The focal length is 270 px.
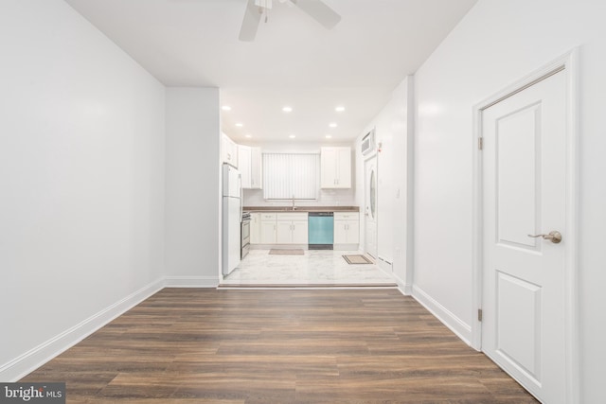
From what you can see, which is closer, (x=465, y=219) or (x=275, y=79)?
(x=465, y=219)

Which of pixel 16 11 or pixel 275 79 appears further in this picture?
pixel 275 79

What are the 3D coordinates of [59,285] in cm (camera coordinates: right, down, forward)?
(-182, 62, 202)

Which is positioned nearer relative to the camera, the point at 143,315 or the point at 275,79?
the point at 143,315

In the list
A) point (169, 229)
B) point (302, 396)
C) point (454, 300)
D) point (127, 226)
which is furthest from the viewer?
point (169, 229)

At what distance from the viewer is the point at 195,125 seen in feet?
11.9

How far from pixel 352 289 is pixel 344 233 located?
9.90 ft

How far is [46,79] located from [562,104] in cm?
320

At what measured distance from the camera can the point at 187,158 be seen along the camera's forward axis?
11.9 feet

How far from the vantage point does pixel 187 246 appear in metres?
3.61

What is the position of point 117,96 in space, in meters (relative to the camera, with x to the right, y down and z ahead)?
(-1.83, -1.04, 2.68)

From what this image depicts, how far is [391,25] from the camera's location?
7.63 feet

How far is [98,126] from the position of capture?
2410 millimetres

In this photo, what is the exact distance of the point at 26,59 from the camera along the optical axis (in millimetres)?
1777

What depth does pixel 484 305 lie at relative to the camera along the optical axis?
2027mm

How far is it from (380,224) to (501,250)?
2931 mm

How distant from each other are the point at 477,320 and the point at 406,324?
63 cm

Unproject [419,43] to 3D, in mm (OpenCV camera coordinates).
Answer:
(1125, -1521, 2609)

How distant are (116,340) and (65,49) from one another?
7.60 ft

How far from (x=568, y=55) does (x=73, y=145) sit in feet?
10.6

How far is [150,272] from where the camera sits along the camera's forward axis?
328cm

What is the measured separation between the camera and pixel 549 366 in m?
1.46

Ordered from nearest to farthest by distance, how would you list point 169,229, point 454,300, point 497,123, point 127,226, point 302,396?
1. point 302,396
2. point 497,123
3. point 454,300
4. point 127,226
5. point 169,229
